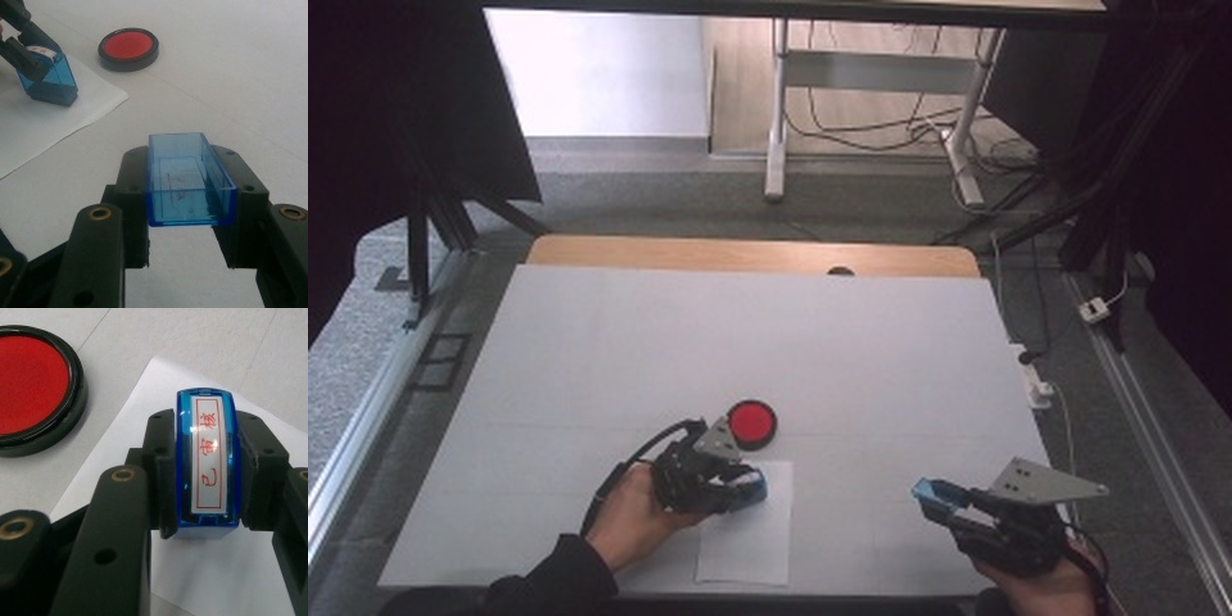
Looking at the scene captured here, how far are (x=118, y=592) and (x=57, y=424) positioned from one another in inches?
4.04

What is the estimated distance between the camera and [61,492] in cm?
13.3

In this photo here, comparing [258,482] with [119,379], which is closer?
[258,482]

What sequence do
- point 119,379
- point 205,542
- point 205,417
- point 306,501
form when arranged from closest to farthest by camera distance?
point 306,501
point 205,417
point 205,542
point 119,379

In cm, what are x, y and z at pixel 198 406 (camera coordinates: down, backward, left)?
(-2.0, -10.0, -1.6)

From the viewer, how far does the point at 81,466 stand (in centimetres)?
13.7

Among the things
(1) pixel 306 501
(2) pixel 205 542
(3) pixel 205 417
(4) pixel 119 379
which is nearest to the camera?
(1) pixel 306 501

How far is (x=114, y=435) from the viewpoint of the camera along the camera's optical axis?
14.2cm

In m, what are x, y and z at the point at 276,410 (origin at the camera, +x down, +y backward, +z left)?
(-0.029, -0.146, -0.067)

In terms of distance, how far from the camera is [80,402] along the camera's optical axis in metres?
0.140

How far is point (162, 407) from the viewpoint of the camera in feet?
0.482

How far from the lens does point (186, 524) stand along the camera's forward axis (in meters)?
0.097

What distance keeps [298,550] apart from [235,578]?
0.054m

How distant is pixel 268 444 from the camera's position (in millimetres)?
85

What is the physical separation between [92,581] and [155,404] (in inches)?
4.42

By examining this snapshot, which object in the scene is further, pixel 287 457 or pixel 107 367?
pixel 107 367

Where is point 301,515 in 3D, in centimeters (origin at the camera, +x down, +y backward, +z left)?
(1.3, -6.4, -3.6)

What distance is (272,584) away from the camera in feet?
0.385

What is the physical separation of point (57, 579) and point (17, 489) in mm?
83

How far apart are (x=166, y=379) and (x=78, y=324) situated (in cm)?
6.3

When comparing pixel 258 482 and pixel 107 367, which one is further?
pixel 107 367

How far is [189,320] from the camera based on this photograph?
167 millimetres

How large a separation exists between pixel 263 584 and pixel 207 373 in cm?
11.1
